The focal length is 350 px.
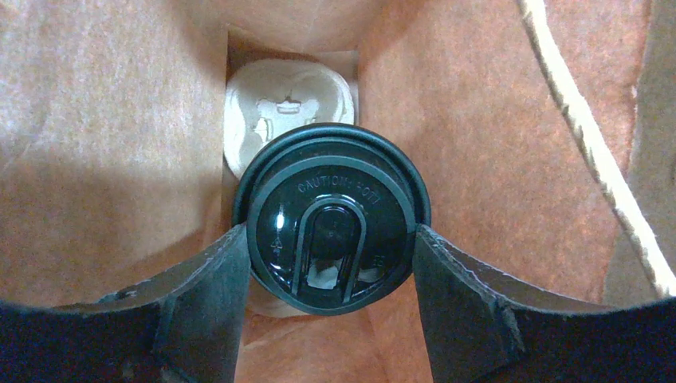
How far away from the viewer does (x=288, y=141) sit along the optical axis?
0.150 m

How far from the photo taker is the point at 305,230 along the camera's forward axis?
0.470 ft

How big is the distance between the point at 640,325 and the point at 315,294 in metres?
0.123

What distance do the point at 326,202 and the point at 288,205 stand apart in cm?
1.6

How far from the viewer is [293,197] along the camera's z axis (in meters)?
0.143

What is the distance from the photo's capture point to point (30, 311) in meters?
0.033

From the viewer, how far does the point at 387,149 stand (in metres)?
0.152

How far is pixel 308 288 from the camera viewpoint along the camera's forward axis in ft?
0.475

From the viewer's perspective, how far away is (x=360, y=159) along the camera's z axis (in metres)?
0.140

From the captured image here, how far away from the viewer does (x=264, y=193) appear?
139mm

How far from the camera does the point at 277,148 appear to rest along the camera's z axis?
149 millimetres

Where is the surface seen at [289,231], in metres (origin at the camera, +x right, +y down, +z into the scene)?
(-0.019, 0.016, 0.142)

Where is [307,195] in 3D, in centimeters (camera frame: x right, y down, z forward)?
(-1.2, 0.1, 14.3)

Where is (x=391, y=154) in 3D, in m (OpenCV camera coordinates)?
(0.025, -0.017, 0.153)

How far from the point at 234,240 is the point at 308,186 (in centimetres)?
3.7

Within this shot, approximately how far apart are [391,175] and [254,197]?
2.25 inches
